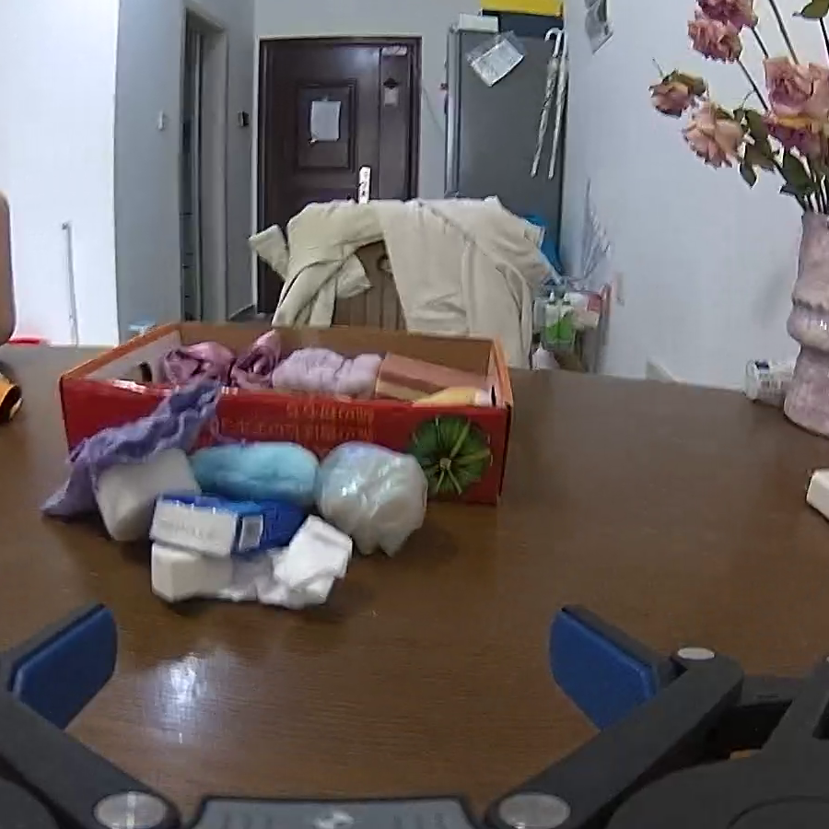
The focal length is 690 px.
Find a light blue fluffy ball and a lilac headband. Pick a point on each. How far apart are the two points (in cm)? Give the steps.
Light blue fluffy ball: at (256, 470), depth ≈ 38.5 cm
Lilac headband: at (330, 368), depth ≈ 62.3 cm
Difference in the image plane ≈ 9.3 cm
Depth difference = 62.3 - 38.5 = 23.8 cm
Distance = √(difference in the image plane² + depth difference²) = √(9.3² + 23.8²) = 25.6 cm
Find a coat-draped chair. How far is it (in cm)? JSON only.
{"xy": [426, 272], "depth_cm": 127.1}
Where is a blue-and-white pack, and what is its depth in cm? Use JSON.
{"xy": [215, 527], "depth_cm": 33.4}
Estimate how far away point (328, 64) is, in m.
4.326
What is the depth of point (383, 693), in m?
0.281
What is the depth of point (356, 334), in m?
0.651
